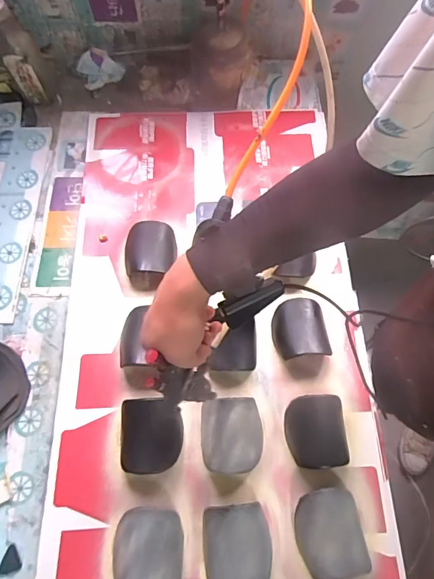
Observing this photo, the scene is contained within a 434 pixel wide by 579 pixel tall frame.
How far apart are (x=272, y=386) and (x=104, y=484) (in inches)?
10.62

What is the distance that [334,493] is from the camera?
564 mm

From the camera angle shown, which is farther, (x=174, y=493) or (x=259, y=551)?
(x=174, y=493)

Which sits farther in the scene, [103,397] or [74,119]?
[74,119]

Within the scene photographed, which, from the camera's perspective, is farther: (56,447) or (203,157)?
(203,157)

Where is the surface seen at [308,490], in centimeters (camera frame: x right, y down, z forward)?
(12.7, 26.9, 58.4)

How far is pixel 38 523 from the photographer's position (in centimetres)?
60.4

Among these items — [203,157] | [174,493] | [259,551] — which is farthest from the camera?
[203,157]

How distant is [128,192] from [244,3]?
0.455 metres

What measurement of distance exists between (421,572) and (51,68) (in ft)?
5.655

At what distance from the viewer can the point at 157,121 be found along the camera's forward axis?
80.7 centimetres

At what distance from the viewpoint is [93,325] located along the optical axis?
68.0 centimetres

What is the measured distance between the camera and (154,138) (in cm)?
79.6

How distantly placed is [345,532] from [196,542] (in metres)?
0.192

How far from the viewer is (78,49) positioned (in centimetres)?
85.5

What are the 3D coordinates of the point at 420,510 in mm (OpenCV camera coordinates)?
(663, 705, 1375)

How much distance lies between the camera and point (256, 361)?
2.126ft

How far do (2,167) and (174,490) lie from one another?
656 millimetres

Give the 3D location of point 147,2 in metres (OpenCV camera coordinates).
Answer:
(-0.142, -0.589, 0.785)

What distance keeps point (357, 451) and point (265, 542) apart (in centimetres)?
17.6

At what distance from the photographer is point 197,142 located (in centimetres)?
79.7

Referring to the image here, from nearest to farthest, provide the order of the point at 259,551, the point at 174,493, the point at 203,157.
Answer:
the point at 259,551, the point at 174,493, the point at 203,157

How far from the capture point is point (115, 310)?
687mm
